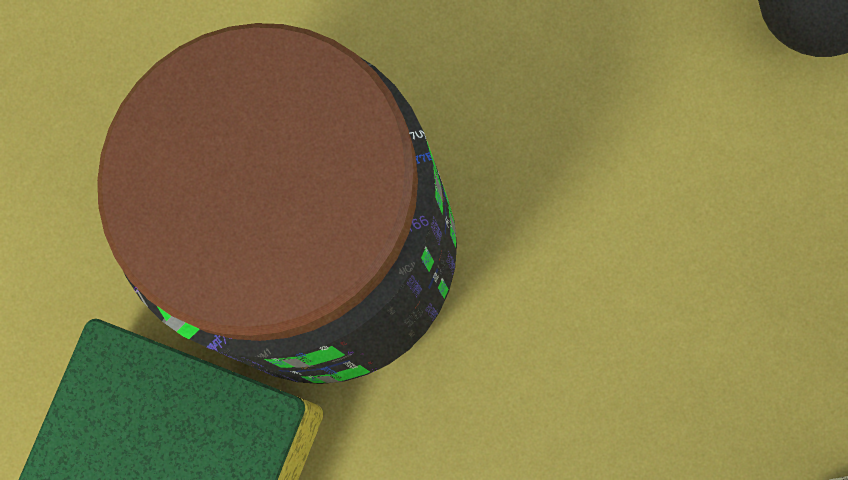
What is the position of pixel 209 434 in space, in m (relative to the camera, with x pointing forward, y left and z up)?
(0.383, 0.064, -0.058)

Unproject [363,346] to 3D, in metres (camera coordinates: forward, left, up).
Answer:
(0.363, 0.017, -0.030)

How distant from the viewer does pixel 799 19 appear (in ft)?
1.30

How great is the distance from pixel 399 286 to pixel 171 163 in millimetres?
67

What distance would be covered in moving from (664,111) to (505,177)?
0.189ft

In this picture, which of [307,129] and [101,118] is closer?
[307,129]

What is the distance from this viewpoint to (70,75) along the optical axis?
452 mm

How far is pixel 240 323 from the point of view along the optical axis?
12.54 inches

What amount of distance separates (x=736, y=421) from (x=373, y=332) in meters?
0.13

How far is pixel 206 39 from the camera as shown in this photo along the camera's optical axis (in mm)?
334

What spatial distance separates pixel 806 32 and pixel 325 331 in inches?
7.12

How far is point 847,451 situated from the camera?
0.40 metres

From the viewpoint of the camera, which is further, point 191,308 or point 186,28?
point 186,28

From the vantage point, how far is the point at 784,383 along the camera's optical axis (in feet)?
1.33

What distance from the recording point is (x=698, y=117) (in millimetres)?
426

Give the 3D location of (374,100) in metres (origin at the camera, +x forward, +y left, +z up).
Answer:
(0.326, 0.013, 0.036)

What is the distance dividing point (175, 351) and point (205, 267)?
0.08 m

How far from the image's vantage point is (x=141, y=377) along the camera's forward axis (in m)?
0.39

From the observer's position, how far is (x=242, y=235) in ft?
1.06

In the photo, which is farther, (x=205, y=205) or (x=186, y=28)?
(x=186, y=28)

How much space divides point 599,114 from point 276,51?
13.8 centimetres

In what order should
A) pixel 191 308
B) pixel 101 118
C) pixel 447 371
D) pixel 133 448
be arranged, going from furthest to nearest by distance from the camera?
pixel 101 118 > pixel 447 371 > pixel 133 448 > pixel 191 308

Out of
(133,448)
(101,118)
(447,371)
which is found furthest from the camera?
(101,118)
